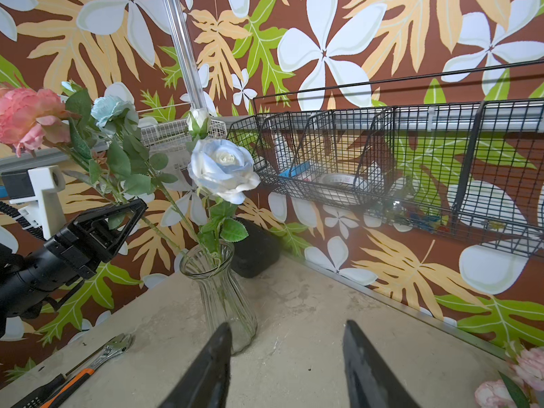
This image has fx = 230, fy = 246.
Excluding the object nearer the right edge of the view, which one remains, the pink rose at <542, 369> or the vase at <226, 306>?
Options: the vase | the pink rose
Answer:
the vase
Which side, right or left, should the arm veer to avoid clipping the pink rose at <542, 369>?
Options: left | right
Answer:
left
